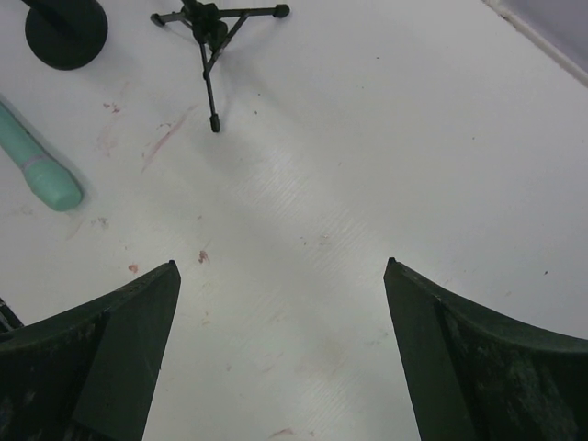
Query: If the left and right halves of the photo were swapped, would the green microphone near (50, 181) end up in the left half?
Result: No
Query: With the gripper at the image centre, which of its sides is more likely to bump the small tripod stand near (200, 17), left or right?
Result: Left
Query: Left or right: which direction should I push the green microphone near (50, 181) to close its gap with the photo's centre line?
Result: Right
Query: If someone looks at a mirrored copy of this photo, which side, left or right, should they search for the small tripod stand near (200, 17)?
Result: Right
